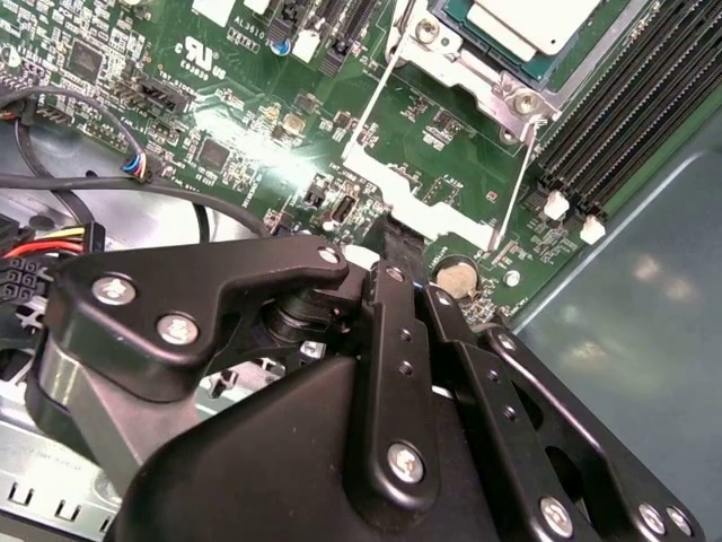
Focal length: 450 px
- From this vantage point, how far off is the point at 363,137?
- 7.3 inches
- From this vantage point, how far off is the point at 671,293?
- 7.9 inches
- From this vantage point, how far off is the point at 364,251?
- 5.9 inches
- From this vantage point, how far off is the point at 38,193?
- 8.4 inches
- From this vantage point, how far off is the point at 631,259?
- 7.6 inches
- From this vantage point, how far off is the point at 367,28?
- 6.5 inches
